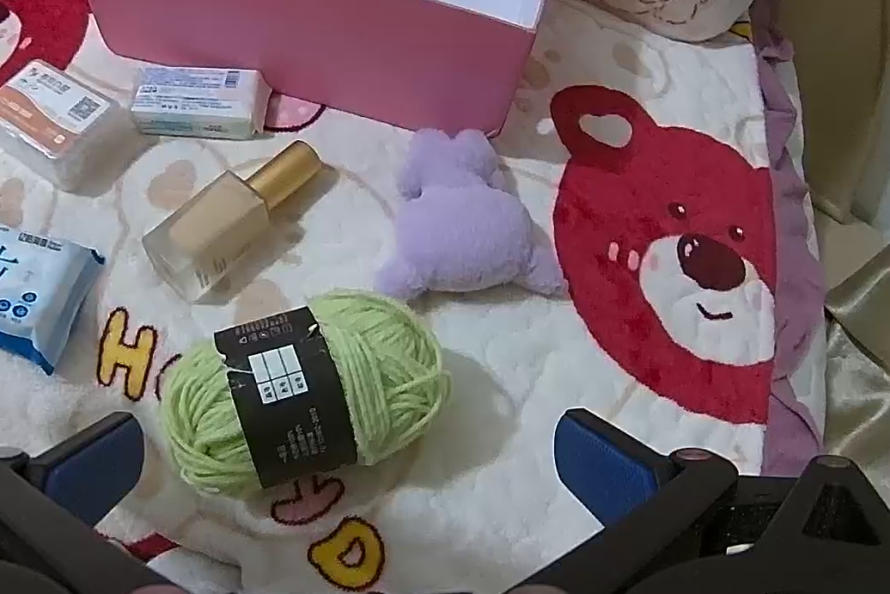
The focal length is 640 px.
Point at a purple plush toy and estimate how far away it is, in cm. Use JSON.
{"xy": [464, 218], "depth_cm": 31.2}
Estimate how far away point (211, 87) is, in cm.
35.5
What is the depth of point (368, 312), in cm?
26.3
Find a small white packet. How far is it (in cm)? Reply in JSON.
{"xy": [196, 99], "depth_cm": 35.1}
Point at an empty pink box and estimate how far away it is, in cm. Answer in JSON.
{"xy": [305, 31], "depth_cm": 32.1}
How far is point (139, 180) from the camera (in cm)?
34.5
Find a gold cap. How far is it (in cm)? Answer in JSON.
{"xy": [287, 174], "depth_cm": 33.1}
